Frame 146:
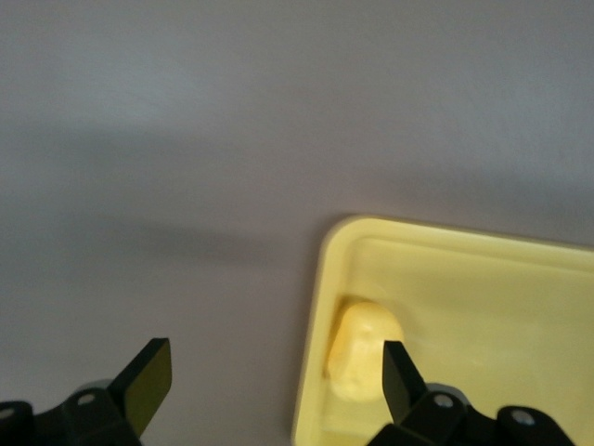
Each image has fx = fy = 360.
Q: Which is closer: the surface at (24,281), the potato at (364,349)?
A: The potato at (364,349)
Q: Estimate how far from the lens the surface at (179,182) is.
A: 0.325 metres
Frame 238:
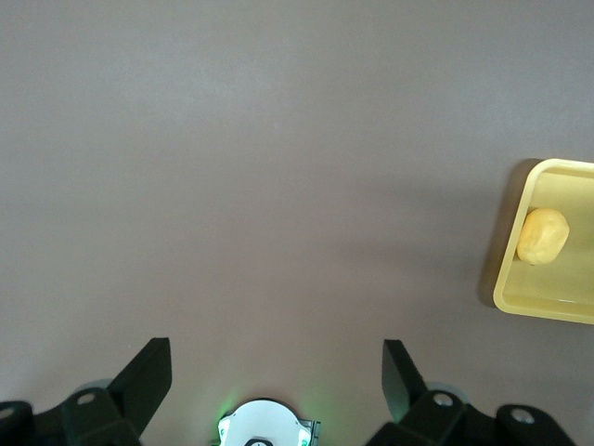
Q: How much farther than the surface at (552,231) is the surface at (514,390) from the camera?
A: 0.118 metres
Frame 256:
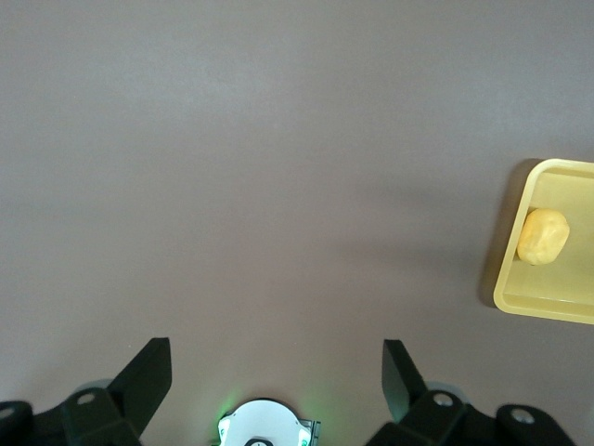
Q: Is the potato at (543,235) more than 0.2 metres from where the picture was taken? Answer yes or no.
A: Yes
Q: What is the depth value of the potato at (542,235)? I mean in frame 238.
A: 0.542 metres
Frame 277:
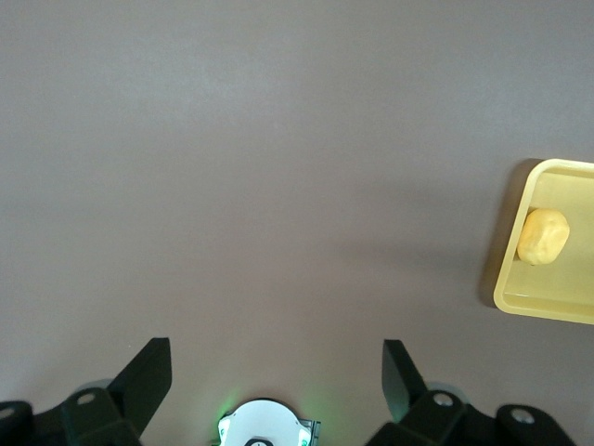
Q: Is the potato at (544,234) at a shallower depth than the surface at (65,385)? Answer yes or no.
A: Yes
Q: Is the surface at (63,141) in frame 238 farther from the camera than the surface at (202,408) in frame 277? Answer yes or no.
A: No
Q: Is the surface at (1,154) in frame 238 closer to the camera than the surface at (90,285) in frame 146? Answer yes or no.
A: No
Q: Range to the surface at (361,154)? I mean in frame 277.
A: 0.573 metres
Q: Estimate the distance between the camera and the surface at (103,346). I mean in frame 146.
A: 0.376 metres
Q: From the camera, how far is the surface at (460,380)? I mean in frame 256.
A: 0.661 metres
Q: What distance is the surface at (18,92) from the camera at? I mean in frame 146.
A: 0.322 metres
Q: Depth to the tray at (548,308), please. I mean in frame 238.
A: 0.604 metres
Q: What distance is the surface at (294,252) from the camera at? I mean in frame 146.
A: 0.329 metres
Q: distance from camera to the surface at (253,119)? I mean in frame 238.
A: 0.572 metres
